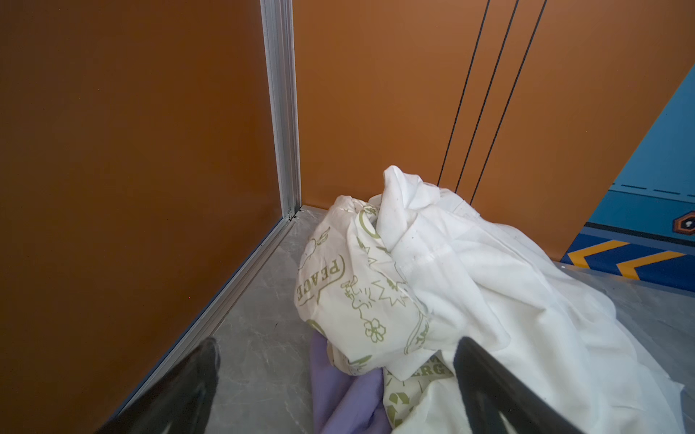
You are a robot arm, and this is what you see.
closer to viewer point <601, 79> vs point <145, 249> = point <145, 249>
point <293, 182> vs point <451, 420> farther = point <293, 182>
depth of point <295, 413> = 273 millimetres
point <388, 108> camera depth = 473 millimetres
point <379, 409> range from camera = 243 millimetres
